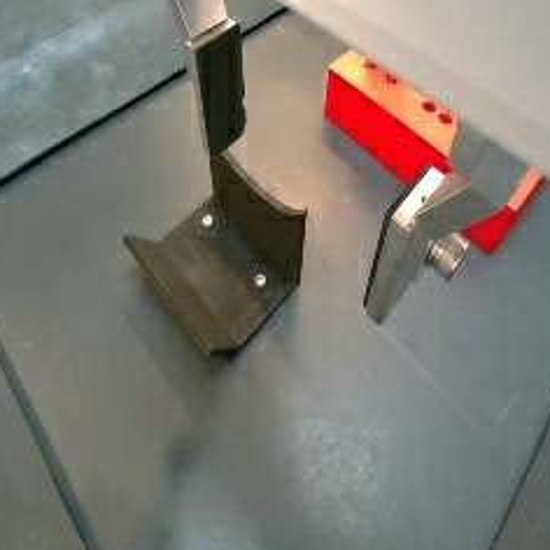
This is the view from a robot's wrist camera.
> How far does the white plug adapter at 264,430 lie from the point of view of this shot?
I can't see the white plug adapter here.
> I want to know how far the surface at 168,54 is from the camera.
That's 476 millimetres.
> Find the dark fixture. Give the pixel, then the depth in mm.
222,271, 341 millimetres
